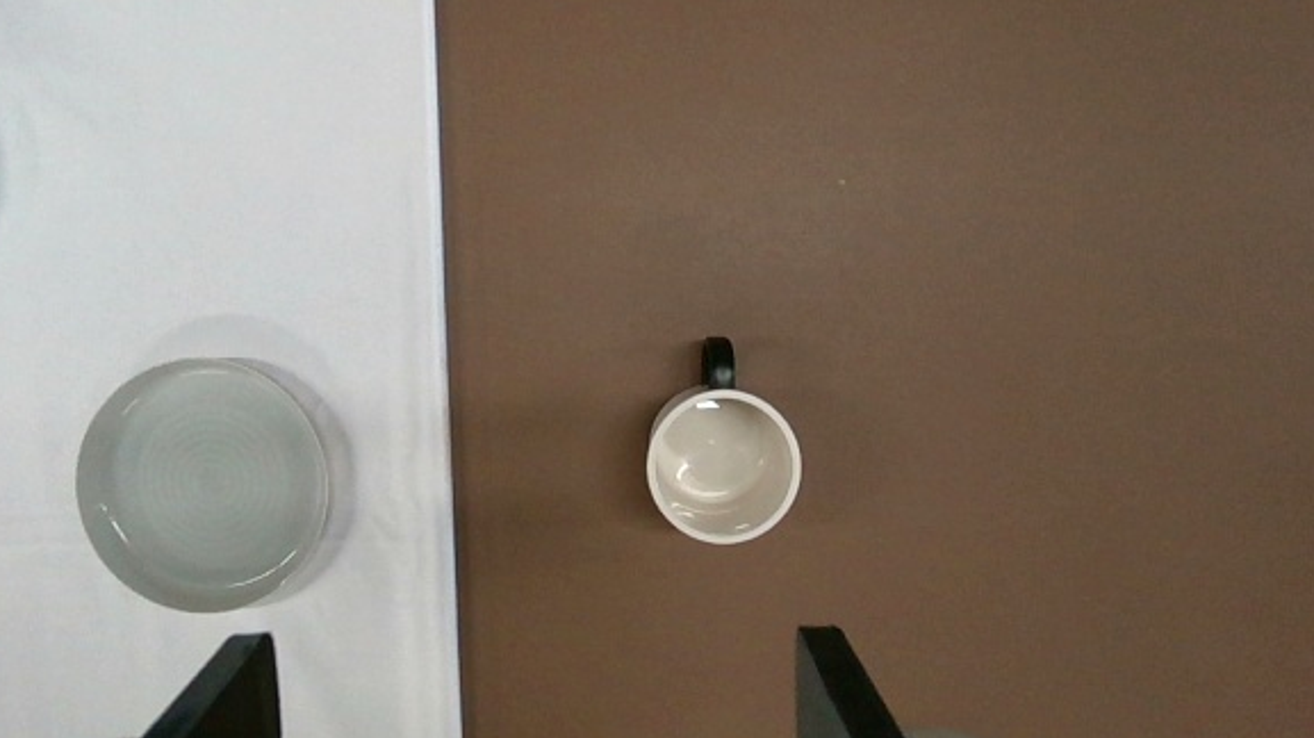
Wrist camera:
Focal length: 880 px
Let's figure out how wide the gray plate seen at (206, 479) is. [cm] I'd say 18.7 cm.
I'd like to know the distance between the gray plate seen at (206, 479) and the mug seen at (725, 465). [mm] It's about 376 mm.
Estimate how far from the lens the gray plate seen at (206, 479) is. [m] Somewhere near 0.639 m.
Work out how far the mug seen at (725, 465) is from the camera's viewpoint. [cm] Roughly 62.5 cm.
